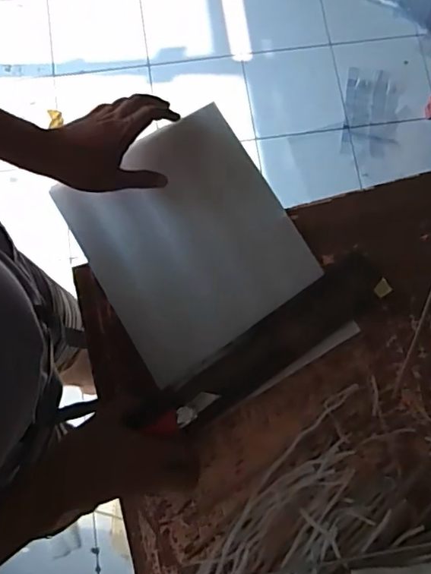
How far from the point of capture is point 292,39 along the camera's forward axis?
1694 millimetres

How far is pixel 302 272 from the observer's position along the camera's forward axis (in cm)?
58.3

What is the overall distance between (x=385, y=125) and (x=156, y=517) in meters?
1.454

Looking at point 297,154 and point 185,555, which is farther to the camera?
point 297,154

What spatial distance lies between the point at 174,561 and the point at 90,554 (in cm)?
99.0

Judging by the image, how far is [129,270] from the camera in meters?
0.617

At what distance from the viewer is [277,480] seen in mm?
558

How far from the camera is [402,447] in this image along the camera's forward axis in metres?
0.566

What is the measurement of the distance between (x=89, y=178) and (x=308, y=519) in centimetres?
43.7

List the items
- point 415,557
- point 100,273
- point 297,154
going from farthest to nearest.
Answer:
point 297,154 → point 100,273 → point 415,557

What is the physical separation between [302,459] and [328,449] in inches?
1.25

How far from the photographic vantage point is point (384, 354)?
582 mm

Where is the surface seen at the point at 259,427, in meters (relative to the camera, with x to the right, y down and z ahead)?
(0.050, 0.156, 0.572)

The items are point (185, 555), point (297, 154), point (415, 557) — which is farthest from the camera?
point (297, 154)

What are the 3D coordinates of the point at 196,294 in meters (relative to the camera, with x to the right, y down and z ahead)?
(-0.022, 0.008, 0.609)

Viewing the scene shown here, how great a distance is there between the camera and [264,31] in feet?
5.588

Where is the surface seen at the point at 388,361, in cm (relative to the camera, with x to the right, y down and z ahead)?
(19.9, 8.6, 58.0)

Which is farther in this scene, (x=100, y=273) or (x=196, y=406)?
(x=100, y=273)

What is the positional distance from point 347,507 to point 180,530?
183mm

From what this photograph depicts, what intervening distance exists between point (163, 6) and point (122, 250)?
1433 millimetres

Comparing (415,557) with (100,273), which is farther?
(100,273)

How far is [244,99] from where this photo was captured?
5.439 ft

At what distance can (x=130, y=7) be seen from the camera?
1706 millimetres
